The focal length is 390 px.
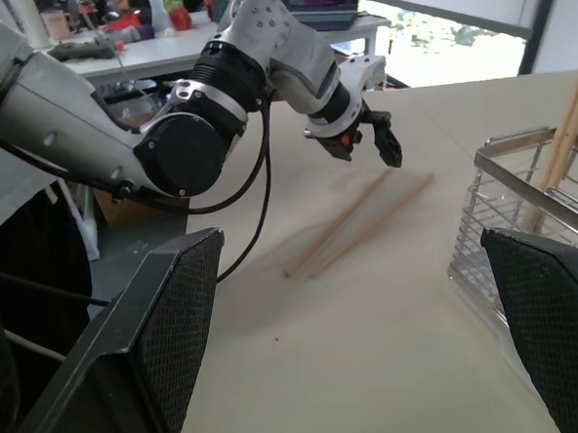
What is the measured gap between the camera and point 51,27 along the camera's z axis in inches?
48.43

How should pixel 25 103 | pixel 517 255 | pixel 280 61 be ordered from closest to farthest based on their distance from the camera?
pixel 517 255
pixel 25 103
pixel 280 61

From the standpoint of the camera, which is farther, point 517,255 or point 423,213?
point 423,213

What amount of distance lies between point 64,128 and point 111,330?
0.238 metres

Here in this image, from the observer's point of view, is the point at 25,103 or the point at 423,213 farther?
the point at 423,213

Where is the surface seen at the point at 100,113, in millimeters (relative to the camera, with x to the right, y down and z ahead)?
(-131, -71, 266)

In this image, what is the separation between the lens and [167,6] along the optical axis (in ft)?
4.189

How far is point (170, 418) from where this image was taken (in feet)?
0.224

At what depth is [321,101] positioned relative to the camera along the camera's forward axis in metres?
0.369

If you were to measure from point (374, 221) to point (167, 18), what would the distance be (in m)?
1.171

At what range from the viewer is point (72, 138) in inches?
10.08

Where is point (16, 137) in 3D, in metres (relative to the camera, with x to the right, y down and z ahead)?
(-0.175, -0.051, 0.246)

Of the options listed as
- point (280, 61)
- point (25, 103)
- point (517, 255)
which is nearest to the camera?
point (517, 255)

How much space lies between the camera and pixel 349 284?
0.363 metres

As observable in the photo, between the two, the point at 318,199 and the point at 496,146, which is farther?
the point at 318,199

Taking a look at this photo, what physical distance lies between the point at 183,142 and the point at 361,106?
0.727 ft

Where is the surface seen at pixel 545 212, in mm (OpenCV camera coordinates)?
(150, -3, 221)

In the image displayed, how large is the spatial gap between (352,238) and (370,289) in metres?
0.072

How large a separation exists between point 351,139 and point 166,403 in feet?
1.291

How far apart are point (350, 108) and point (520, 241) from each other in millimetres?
337

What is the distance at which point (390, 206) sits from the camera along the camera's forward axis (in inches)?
17.80

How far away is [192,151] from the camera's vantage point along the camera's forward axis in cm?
28.5

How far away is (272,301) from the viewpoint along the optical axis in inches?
13.85
